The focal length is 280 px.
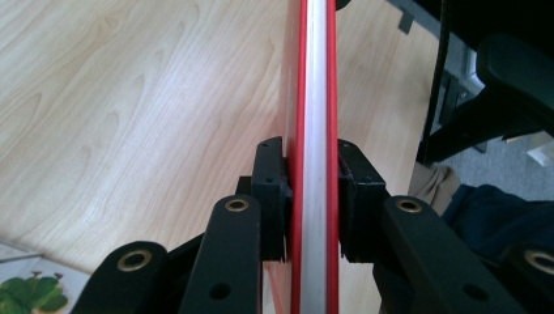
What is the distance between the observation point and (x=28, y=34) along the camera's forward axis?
10.82 inches

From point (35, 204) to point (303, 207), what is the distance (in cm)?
27.5

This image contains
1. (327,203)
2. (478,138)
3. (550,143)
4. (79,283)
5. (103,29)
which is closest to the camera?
(327,203)

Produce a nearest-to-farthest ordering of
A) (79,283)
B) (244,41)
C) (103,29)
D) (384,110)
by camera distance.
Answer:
(79,283) < (103,29) < (244,41) < (384,110)

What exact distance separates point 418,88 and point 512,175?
1390 mm

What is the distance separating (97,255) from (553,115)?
53.9 centimetres

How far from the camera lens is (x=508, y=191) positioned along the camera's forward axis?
1.376 m

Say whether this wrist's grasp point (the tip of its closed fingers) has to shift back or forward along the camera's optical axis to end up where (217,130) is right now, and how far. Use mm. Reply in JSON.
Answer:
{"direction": "forward", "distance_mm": 202}

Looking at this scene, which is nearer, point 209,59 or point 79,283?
point 79,283

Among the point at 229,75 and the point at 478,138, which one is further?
the point at 478,138

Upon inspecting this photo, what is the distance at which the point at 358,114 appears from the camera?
0.384 meters

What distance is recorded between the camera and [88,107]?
0.275 m

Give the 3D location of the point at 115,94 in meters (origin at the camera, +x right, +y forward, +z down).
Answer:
(-0.164, 0.287, -0.063)

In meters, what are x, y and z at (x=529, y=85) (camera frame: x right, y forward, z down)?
(0.320, 0.355, -0.090)

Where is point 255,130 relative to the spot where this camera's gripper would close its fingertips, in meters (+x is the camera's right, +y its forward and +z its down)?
(-0.035, 0.217, -0.033)

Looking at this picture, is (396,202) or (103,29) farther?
(103,29)

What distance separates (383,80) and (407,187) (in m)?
0.159

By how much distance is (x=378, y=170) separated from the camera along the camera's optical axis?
1.219ft

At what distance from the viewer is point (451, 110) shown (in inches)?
52.19

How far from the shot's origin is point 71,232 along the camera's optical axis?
0.804ft

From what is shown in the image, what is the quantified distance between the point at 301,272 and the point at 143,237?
236 millimetres

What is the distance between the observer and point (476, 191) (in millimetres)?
443

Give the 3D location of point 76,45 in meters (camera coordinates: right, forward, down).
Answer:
(-0.205, 0.287, -0.114)

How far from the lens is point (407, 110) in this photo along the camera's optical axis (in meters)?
0.415

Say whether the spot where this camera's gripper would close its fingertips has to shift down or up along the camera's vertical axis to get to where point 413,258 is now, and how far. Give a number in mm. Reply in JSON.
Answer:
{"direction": "down", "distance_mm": 18}

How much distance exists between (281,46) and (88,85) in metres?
0.227

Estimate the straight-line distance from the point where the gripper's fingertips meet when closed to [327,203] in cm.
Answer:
4.1
